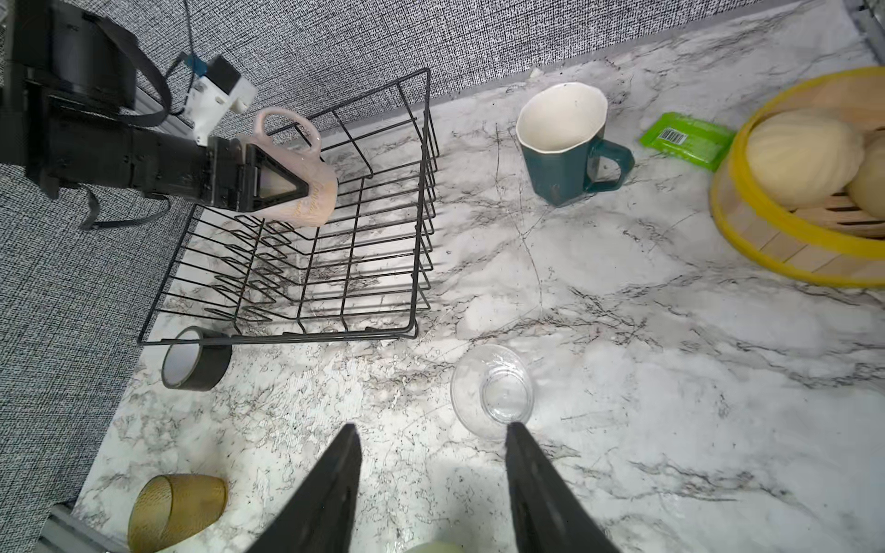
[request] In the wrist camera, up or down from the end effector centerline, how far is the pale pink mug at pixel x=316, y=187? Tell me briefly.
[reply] About 0.1 cm up.
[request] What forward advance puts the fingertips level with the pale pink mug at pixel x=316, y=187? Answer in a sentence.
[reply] It's 31.6 cm.
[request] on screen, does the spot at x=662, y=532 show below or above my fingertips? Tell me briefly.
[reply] The spot at x=662, y=532 appears below the fingertips in the shot.
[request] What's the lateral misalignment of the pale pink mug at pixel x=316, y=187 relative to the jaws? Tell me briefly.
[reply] Approximately 14.4 cm to the left.
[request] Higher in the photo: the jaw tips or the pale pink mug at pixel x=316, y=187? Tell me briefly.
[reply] In the photo, the pale pink mug at pixel x=316, y=187 appears higher than the jaw tips.
